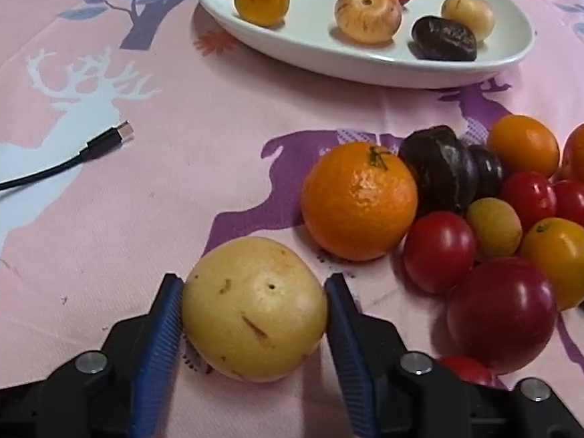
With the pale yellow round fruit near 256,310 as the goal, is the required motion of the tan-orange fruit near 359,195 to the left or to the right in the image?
Left

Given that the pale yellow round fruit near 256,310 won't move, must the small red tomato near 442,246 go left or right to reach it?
Left

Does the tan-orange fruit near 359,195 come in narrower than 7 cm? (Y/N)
Y

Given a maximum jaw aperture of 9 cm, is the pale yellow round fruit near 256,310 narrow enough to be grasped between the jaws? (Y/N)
Y

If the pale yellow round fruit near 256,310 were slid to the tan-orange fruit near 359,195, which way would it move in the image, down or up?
Up

